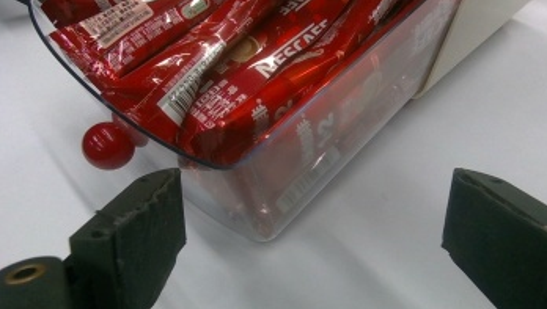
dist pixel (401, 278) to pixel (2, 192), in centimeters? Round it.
17 cm
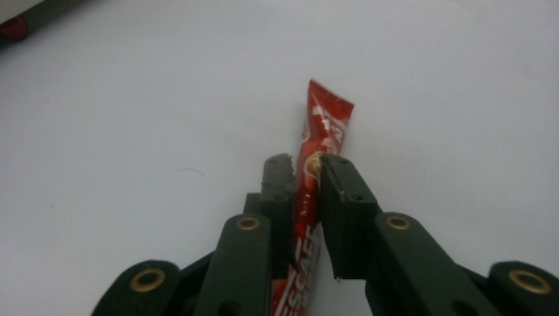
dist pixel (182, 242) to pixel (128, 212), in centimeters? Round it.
3 cm
